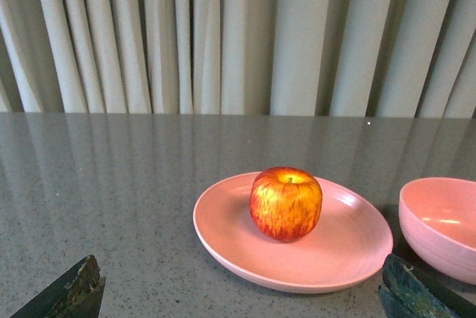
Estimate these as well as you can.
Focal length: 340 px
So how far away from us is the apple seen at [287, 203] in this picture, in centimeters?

30.9 centimeters

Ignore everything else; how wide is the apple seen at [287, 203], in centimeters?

6.7 centimeters

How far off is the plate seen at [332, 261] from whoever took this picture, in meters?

0.317 meters

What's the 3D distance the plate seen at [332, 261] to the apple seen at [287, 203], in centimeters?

7.1 centimeters

